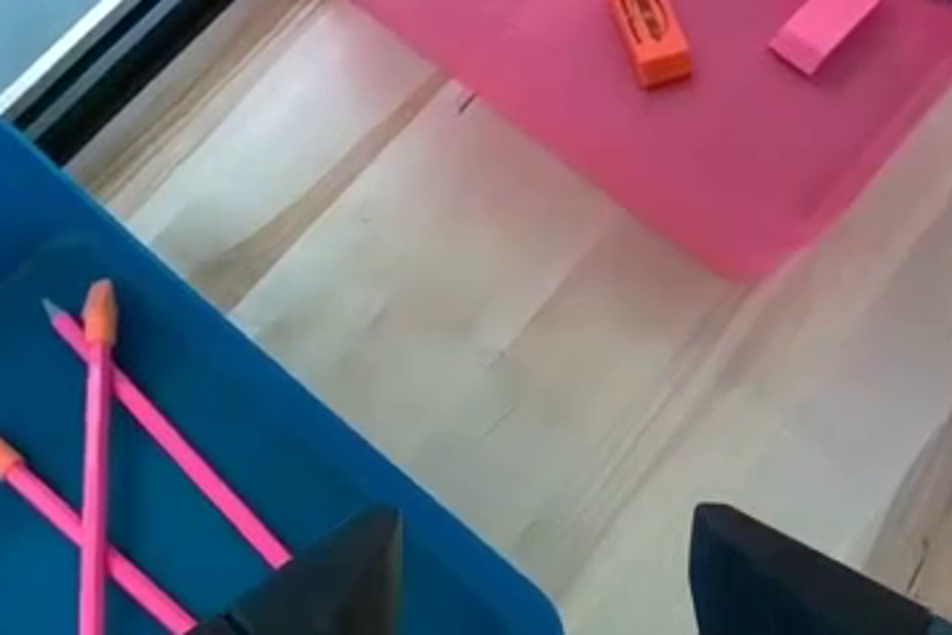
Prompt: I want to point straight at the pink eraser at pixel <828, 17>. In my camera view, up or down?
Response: Up

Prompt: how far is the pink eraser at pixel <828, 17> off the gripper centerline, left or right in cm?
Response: 12.4 cm right

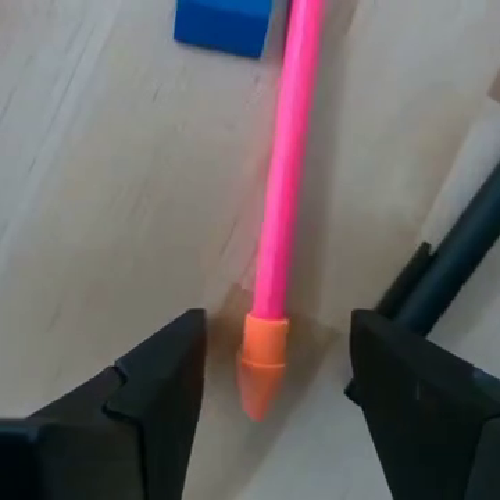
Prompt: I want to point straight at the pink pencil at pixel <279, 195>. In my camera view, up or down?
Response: Up

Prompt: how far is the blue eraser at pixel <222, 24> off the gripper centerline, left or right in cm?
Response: 1.5 cm left

